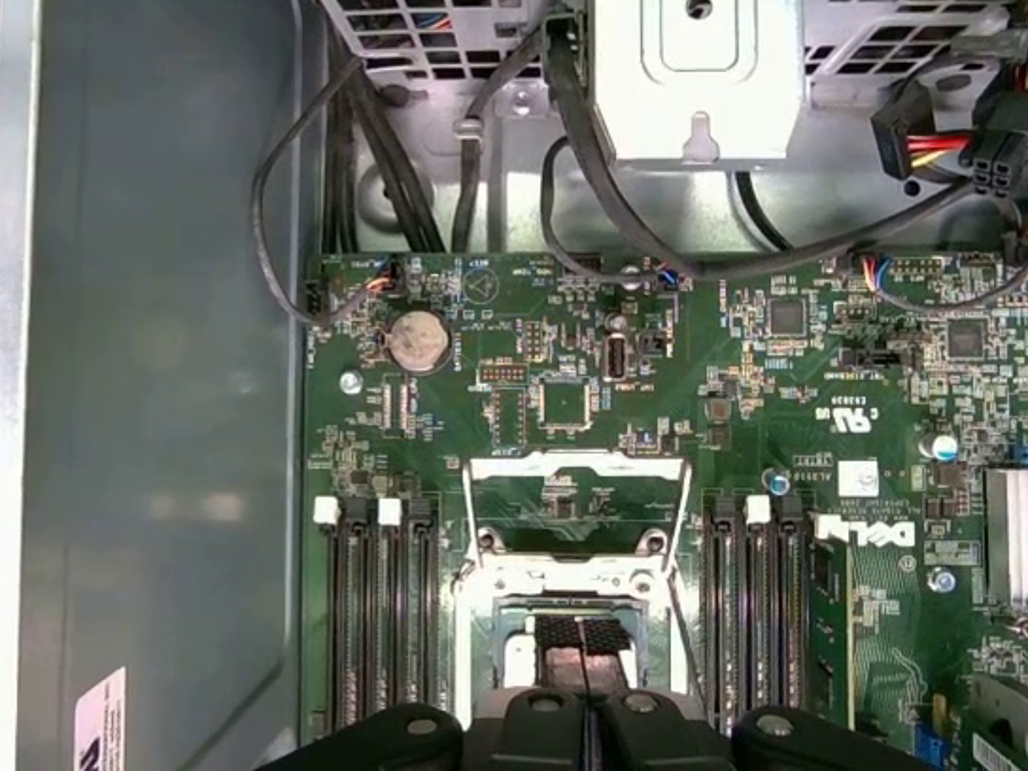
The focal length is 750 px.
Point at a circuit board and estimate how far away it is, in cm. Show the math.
Position in the image: (822, 401)
Edges: (707, 707), (718, 284)
Size in the image = sqrt((718 - 707)^2 + (707 - 284)^2) = 423 px
Physical size: about 13.8 cm
Depth = focal length * physical size / size in the image = 750 * 13.8 / 423 = 24.5 cm
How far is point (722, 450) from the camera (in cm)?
24.7
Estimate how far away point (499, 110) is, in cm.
27.0
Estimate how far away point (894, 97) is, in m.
0.225
